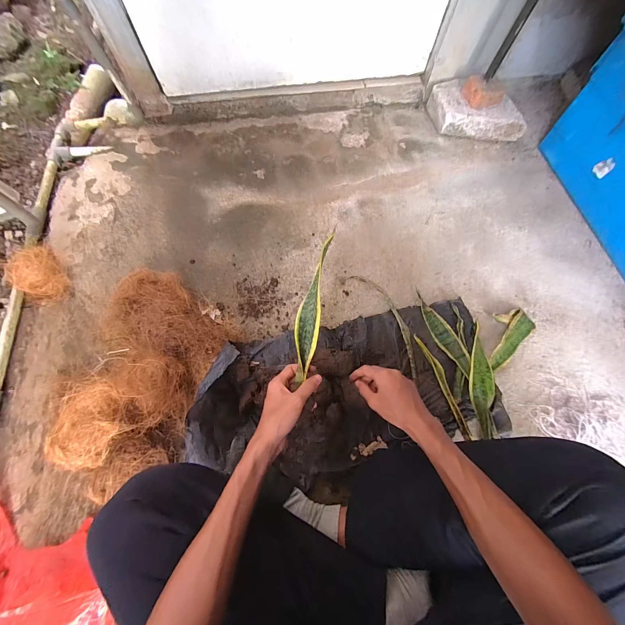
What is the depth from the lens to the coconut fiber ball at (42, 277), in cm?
61.8
